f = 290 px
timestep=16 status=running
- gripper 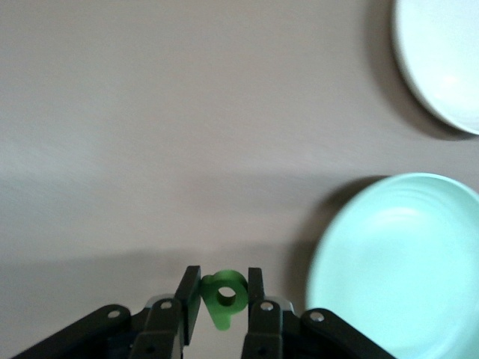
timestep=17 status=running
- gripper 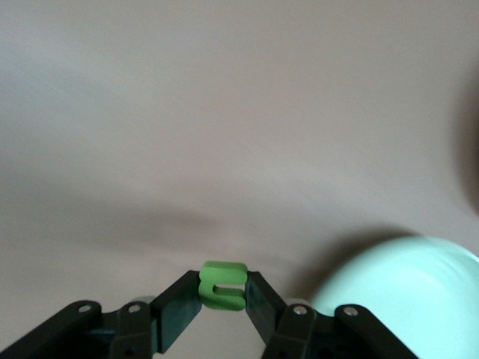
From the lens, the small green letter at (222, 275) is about 14.3 cm away.
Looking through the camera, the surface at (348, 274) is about 23.9 cm away.
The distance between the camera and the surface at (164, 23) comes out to 19.4 cm.
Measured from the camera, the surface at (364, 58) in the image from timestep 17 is 22.2 cm away.
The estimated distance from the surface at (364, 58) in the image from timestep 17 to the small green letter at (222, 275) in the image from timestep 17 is 19.2 cm.
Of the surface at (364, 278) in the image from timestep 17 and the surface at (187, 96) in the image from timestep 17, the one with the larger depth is the surface at (364, 278) in the image from timestep 17.
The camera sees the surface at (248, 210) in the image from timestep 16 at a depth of 23.9 cm.
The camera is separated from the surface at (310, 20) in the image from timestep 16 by 25.2 cm.
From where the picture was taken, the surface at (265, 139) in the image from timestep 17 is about 21.5 cm away.
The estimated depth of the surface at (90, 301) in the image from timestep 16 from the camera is 21.5 cm.
